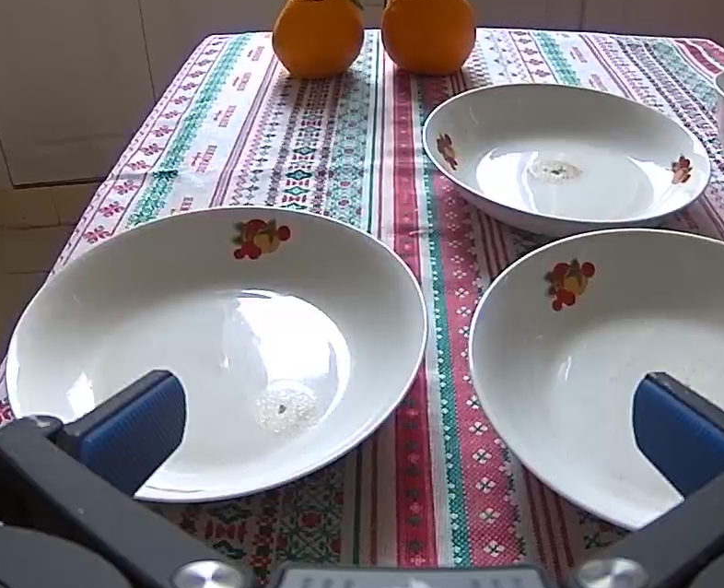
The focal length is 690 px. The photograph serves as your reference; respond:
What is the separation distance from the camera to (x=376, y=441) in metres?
0.27

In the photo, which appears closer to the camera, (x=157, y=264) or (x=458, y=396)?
(x=458, y=396)

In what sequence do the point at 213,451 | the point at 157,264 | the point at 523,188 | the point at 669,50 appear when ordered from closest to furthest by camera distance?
the point at 213,451, the point at 157,264, the point at 523,188, the point at 669,50

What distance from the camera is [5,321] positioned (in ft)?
3.97

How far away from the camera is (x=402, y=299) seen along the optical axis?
0.30 m

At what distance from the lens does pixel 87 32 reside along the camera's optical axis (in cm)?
116.9

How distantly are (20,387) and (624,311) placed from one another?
0.28 metres

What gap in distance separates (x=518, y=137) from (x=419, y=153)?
7.0 cm

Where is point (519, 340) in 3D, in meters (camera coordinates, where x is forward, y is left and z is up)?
(0.290, -0.067, -0.021)

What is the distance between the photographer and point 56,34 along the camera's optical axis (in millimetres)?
1165

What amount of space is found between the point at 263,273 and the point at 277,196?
9.1 centimetres

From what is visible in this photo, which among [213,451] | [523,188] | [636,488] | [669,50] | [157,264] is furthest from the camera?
[669,50]

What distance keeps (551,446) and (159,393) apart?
0.576ft

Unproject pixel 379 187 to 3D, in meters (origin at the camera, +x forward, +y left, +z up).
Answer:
(0.424, -0.010, 0.066)

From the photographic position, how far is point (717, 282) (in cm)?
30.7

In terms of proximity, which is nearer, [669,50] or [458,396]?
[458,396]

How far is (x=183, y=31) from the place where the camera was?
46.53 inches

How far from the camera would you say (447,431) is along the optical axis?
10.87 inches

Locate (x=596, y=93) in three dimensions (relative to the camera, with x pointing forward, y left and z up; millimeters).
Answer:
(459, -168, 142)

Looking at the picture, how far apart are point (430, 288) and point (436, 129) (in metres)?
0.13

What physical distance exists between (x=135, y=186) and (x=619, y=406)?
12.96 inches

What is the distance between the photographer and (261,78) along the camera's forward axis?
22.89 inches

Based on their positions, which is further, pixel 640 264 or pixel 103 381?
pixel 640 264
